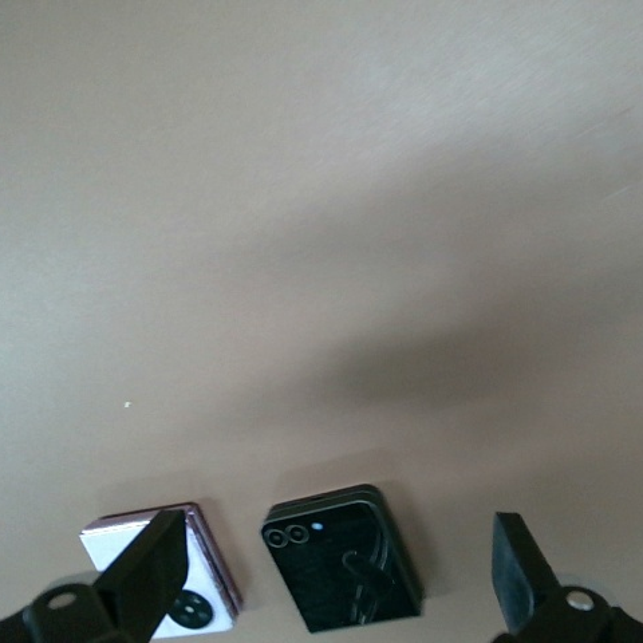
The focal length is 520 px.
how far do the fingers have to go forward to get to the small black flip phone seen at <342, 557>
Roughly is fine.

12 centimetres

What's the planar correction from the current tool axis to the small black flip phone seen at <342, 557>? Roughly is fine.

left 1 centimetre, then down 8 centimetres

